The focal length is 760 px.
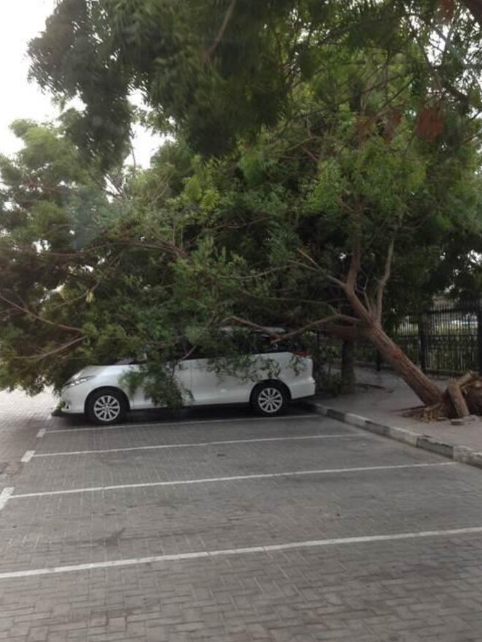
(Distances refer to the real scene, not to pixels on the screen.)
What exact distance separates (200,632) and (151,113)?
420 centimetres

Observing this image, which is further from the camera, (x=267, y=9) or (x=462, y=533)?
(x=462, y=533)

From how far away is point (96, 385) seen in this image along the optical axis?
14.0 metres

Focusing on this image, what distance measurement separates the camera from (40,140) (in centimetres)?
1618

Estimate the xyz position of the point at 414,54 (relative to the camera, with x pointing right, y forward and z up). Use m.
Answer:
(1.57, 6.91, 2.41)

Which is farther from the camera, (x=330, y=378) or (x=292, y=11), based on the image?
(x=330, y=378)

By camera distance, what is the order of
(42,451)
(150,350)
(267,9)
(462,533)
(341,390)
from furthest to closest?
(341,390) → (150,350) → (42,451) → (462,533) → (267,9)

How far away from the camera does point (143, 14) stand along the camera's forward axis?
4.04m

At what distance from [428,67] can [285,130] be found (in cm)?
165

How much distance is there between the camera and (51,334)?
14880mm

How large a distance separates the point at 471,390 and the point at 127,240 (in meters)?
6.74

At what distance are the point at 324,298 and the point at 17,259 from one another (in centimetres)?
599

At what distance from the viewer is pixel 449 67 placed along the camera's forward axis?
632cm

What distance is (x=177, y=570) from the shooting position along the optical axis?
549 cm

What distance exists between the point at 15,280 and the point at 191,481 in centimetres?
735

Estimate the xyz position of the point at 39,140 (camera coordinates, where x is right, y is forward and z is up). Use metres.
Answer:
(-4.28, 16.22, 3.84)

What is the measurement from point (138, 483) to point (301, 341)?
24.0ft

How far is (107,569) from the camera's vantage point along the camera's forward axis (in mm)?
5568

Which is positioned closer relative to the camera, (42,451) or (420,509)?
(420,509)

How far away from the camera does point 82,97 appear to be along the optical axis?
449 centimetres

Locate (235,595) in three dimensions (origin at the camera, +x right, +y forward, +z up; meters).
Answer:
(-0.03, 4.95, -1.80)

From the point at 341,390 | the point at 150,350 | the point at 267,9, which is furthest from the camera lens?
the point at 341,390

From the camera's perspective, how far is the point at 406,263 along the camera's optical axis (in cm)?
1487
